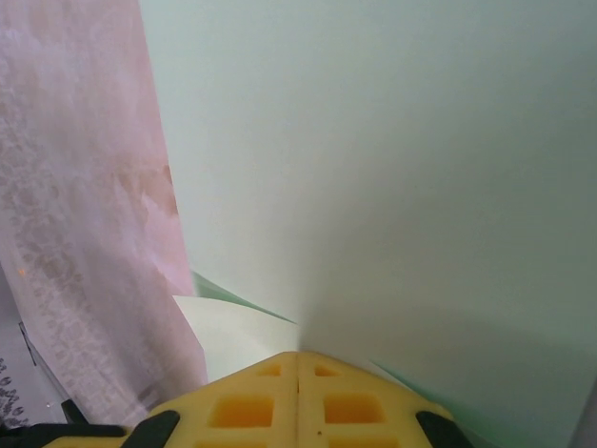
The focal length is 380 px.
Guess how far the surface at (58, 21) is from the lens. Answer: 0.132 metres
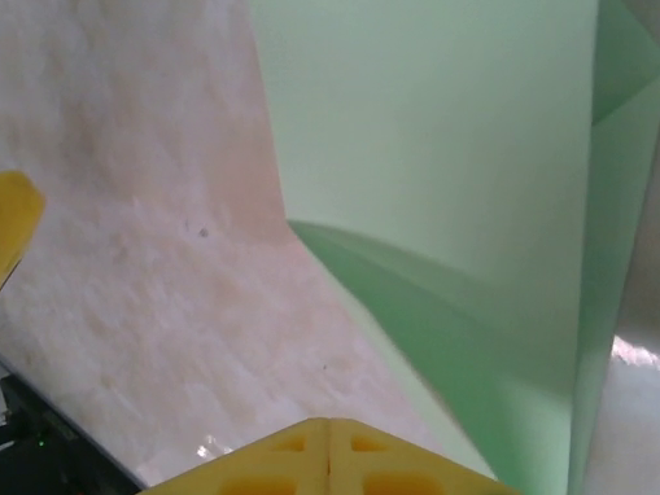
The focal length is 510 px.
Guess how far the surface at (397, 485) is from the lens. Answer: 0.070 metres
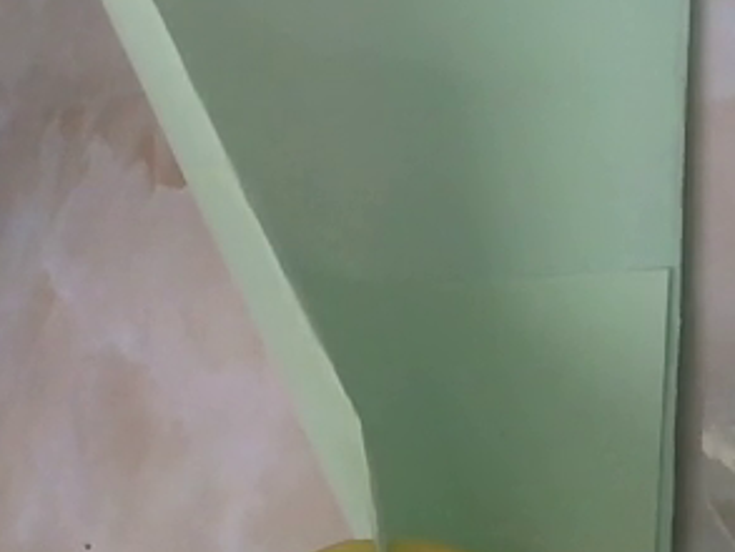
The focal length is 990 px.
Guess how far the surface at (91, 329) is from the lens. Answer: 0.175 metres
